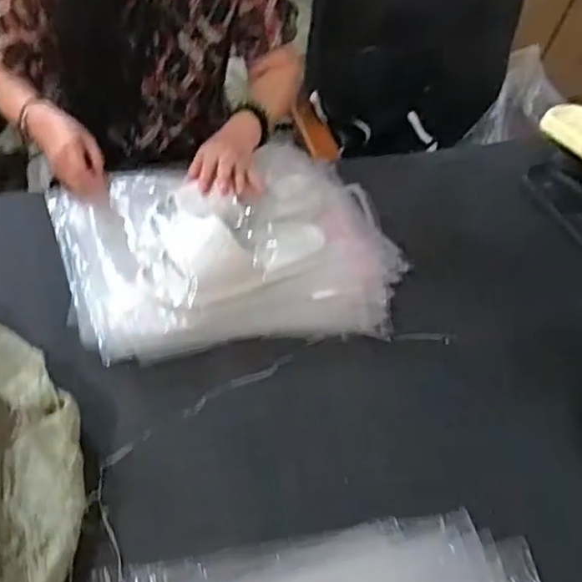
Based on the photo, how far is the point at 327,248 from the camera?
89.2cm

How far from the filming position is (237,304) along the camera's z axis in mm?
806

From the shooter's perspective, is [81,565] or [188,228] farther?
[188,228]

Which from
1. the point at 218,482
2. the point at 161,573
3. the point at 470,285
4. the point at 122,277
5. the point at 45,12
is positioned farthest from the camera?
the point at 470,285

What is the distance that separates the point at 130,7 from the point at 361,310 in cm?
60.1

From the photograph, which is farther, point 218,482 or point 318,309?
point 318,309

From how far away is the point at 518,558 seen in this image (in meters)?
0.62

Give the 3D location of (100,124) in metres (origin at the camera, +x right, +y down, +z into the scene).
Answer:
(-0.343, -0.287, 1.087)

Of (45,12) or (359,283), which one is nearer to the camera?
(359,283)

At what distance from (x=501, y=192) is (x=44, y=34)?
807 mm

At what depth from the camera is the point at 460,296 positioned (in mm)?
1173

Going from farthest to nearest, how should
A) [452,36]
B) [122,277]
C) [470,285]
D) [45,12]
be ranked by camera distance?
1. [452,36]
2. [470,285]
3. [45,12]
4. [122,277]

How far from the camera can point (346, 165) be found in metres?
1.18

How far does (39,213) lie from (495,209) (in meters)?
0.78

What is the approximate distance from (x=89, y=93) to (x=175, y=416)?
2.077ft

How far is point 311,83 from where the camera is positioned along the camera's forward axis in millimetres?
1510

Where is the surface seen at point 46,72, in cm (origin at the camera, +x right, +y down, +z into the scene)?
(-41.3, -35.7, 102.6)

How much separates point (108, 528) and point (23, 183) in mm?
832

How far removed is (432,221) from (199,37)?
518 mm

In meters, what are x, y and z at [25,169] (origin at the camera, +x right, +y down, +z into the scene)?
(-0.545, -0.241, 1.212)

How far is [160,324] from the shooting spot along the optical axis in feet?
2.50

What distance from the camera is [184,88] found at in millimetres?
1083

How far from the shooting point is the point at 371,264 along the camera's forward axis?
89.8cm
